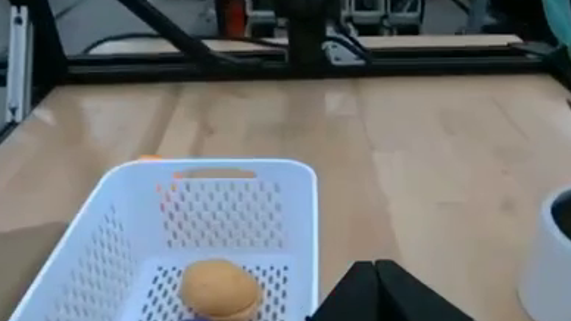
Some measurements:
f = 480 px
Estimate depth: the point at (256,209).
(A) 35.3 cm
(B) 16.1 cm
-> A
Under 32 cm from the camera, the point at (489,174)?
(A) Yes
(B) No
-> B
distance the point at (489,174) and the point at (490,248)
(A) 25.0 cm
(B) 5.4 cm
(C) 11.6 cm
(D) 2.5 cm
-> C
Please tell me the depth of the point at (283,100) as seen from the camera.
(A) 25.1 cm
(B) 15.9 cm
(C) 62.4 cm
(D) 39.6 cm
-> C
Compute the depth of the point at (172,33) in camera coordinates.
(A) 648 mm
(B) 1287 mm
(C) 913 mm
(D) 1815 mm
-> A
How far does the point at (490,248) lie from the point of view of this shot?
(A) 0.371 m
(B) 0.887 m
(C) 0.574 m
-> A
